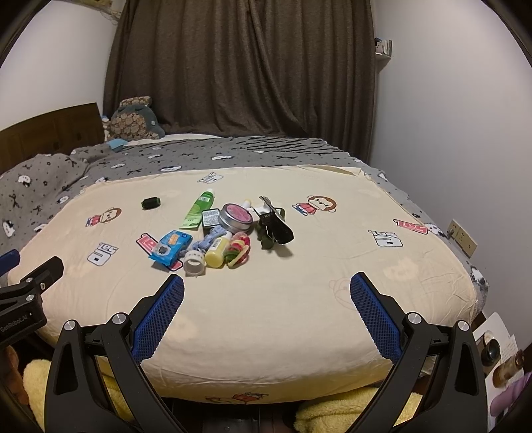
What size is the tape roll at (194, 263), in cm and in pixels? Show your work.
Real size ≈ 4.2 cm
Edge pixels: (194, 249), (194, 276)
Size in the image = 276 − 249 = 27 px
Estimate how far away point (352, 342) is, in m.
0.215
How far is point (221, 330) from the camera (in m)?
0.228
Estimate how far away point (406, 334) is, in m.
0.056
